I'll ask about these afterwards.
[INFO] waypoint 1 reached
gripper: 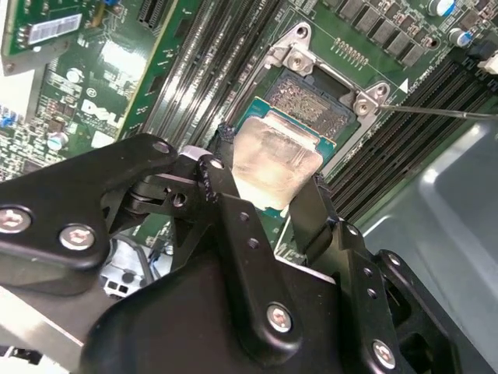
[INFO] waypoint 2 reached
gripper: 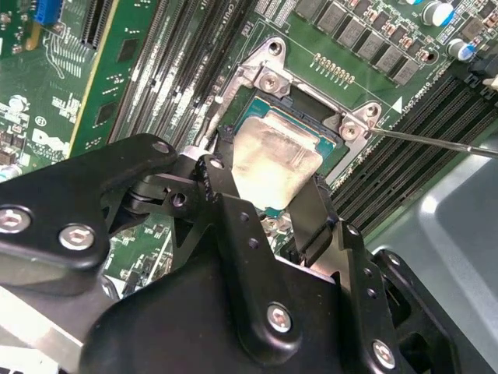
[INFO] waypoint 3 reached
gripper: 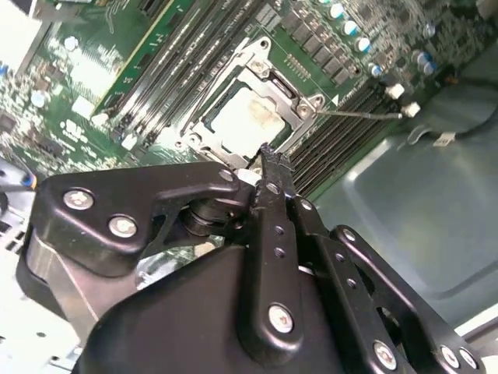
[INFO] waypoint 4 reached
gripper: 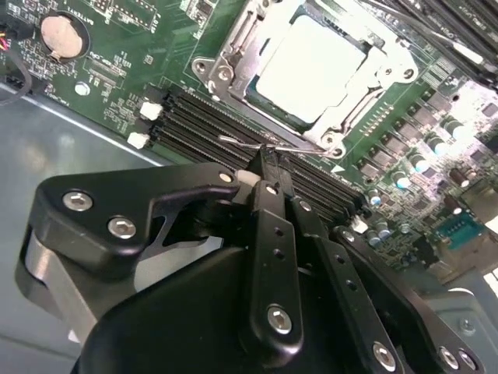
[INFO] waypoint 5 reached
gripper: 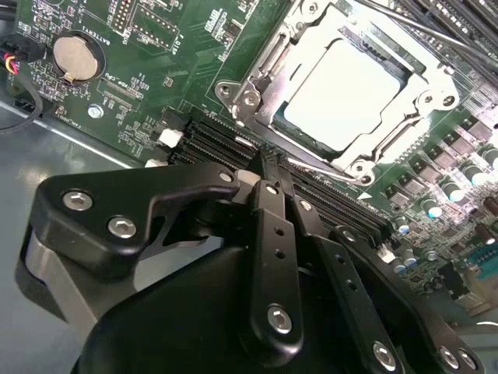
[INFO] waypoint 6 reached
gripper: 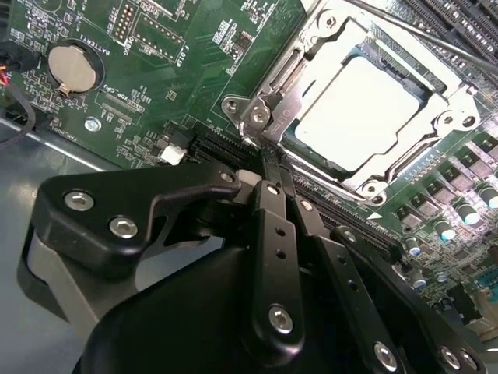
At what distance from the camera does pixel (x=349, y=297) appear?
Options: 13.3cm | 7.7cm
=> 7.7cm
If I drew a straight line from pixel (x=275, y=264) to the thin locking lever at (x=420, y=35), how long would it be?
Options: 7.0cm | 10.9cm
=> 10.9cm
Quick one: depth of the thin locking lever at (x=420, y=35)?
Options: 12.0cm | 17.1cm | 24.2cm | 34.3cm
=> 12.0cm
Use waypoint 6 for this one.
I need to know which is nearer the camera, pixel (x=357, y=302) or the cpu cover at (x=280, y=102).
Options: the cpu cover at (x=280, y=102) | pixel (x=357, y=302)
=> pixel (x=357, y=302)
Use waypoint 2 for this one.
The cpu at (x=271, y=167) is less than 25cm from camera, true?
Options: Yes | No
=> Yes
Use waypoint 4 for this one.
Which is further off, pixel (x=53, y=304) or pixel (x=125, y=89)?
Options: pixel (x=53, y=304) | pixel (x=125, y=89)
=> pixel (x=125, y=89)
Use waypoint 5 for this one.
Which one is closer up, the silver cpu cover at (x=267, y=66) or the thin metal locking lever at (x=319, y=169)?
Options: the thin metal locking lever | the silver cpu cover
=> the silver cpu cover
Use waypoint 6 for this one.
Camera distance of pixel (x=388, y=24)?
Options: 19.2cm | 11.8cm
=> 11.8cm
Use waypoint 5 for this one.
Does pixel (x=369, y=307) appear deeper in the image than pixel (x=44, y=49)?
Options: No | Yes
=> No
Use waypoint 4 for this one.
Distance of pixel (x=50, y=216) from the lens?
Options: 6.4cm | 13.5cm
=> 6.4cm
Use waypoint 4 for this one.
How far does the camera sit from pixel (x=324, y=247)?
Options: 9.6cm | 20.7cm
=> 9.6cm
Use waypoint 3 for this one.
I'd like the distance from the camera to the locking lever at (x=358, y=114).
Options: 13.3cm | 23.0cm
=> 23.0cm
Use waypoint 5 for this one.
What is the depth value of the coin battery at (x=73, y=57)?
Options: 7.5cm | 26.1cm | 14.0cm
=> 14.0cm
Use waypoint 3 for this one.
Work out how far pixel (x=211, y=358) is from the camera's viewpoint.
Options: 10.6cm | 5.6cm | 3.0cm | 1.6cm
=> 5.6cm
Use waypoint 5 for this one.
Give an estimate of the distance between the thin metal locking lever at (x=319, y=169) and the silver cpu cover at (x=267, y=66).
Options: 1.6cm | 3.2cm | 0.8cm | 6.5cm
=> 6.5cm
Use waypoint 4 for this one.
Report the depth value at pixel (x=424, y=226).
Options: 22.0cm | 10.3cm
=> 22.0cm
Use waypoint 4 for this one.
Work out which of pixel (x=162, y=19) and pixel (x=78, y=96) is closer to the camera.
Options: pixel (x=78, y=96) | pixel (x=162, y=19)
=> pixel (x=162, y=19)
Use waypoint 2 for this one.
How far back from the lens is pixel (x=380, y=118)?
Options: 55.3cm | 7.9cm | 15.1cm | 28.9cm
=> 15.1cm
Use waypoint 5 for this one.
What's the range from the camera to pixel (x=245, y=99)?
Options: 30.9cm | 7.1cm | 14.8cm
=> 14.8cm
